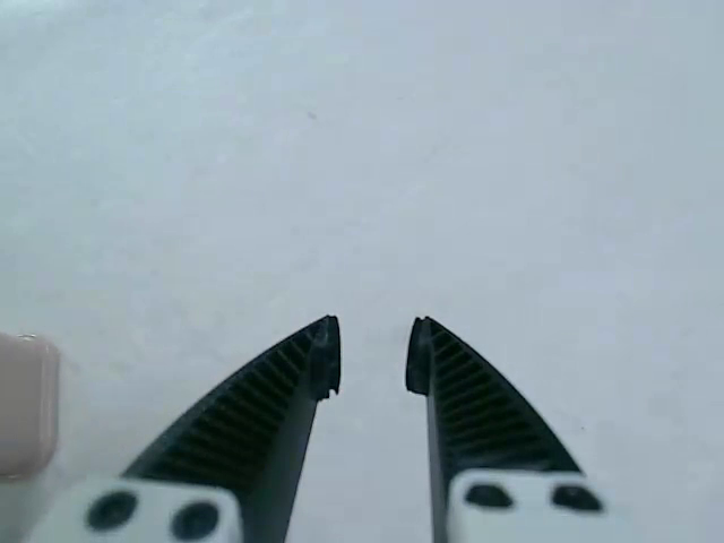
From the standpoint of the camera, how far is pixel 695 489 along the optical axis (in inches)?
9.24

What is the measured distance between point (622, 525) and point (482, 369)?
4.3cm

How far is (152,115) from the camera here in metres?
0.323

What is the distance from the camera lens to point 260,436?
0.094m

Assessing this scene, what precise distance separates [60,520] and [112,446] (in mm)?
209

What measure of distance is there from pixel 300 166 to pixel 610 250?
18.0cm

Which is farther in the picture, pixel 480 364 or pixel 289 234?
pixel 289 234

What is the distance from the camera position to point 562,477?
80 mm

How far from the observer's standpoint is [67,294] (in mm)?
284

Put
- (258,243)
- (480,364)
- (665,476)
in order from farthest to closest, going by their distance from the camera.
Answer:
(258,243), (665,476), (480,364)

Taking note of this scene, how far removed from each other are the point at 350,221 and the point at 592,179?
13.9cm

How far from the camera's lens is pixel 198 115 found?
32.1 cm

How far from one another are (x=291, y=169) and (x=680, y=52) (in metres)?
0.251

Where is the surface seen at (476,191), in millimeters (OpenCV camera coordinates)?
(60, -46, 291)

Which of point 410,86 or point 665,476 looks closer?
point 665,476

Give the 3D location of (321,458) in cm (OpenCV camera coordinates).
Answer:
(-2.4, 9.0, 24.7)

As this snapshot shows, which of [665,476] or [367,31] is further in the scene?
[367,31]

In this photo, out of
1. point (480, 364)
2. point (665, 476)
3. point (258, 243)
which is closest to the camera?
point (480, 364)

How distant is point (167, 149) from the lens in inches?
12.34

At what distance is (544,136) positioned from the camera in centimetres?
30.1

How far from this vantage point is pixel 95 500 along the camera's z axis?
0.075 metres

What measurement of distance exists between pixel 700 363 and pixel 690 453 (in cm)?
4.4

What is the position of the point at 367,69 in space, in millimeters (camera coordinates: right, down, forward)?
(-3, -129, 325)
